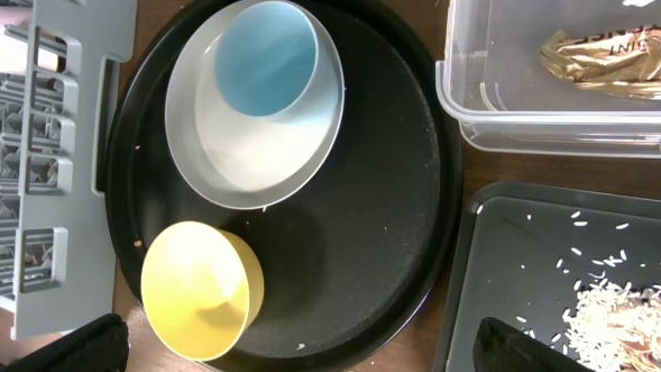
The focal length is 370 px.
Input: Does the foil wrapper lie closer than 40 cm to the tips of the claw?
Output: Yes
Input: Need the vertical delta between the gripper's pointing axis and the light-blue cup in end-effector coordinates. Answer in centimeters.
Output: 6 up
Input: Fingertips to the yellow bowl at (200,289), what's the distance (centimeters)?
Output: 29
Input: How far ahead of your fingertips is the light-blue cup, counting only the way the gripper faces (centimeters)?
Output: 22
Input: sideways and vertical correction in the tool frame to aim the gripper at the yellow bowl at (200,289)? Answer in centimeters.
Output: 10 left, 16 down
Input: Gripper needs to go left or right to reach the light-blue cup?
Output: left
